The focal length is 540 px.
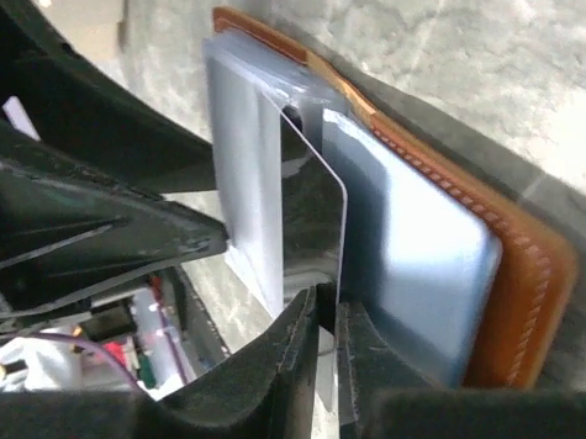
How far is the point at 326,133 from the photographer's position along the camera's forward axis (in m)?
0.134

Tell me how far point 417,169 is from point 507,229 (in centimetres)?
2.5

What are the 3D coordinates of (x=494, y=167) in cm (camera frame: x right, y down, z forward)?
(3.9, -1.0, 10.1)

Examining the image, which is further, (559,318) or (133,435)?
(559,318)

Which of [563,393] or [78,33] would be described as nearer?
[563,393]

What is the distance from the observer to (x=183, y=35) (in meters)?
0.267

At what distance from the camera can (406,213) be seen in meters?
0.111

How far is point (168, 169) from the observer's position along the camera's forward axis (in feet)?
0.770

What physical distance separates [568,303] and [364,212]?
5.0 centimetres

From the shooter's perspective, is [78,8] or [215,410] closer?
[215,410]

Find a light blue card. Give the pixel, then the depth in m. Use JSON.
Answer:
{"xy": [413, 263], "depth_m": 0.112}

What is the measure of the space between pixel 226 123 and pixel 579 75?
12.0 centimetres

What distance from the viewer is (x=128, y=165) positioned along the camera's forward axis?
0.234 metres

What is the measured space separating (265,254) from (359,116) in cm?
6.8

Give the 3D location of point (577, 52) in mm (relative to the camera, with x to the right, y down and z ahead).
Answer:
(44, -26, 79)

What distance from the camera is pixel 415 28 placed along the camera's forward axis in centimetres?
11.2

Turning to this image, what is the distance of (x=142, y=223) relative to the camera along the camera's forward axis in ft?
0.636

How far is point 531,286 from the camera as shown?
0.088m
